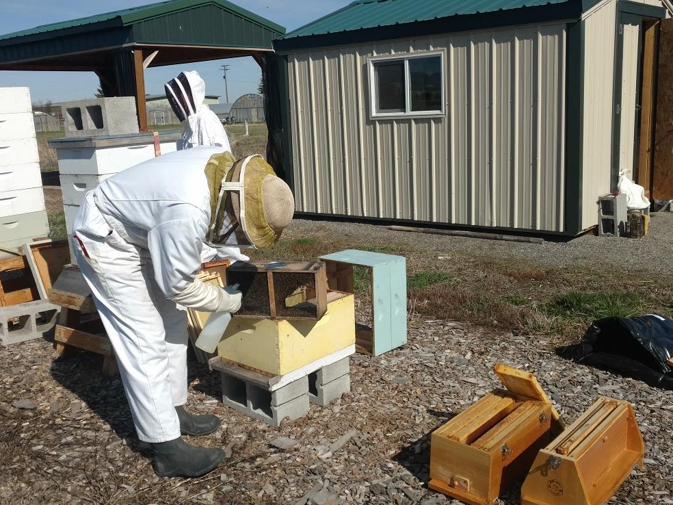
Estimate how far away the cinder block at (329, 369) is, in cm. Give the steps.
Edges: (309, 381), (349, 362)
Physical size ≈ 27.5 cm
Size in pixels = sqrt((349 - 309)^2 + (381 - 362)^2) = 44 px
Focal length ≈ 700 px
Depth = focal length * physical size / size in pixels = 700 * 27.5 / 44 = 437.5 cm
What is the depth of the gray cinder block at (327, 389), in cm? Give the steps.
Edges: (309, 389), (350, 389)
Physical size ≈ 25.7 cm
Size in pixels = 350 - 309 = 41 px
Depth = focal length * physical size / size in pixels = 700 * 25.7 / 41 = 438.8 cm
